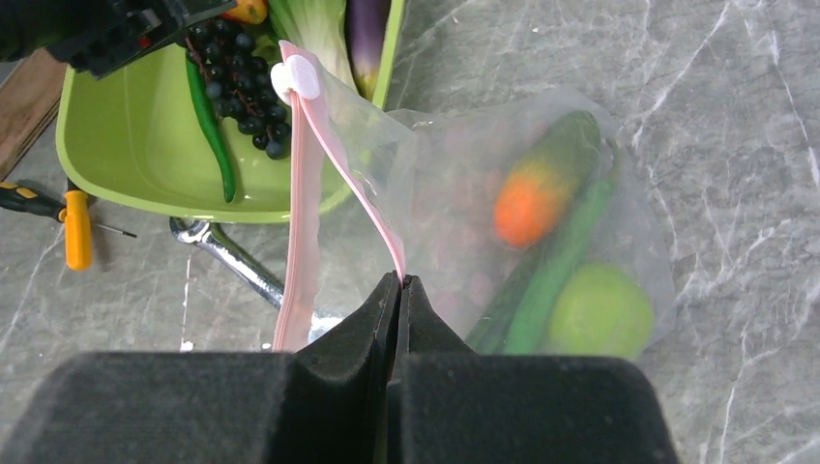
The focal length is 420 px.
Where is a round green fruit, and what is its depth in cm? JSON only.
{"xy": [601, 323], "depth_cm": 34.9}
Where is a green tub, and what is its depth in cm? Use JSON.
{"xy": [134, 154], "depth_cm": 41.1}
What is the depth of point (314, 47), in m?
0.358
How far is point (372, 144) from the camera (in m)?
0.168
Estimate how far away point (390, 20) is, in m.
0.328
